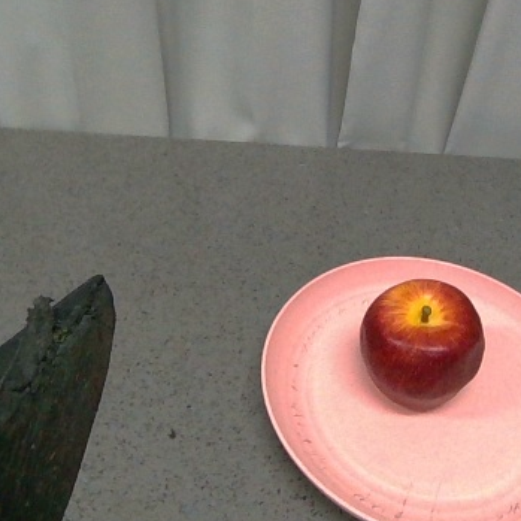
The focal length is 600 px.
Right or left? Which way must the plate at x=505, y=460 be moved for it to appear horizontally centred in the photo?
Left
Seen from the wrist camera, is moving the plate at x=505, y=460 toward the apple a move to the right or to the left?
Left
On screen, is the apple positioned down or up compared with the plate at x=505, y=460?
Up
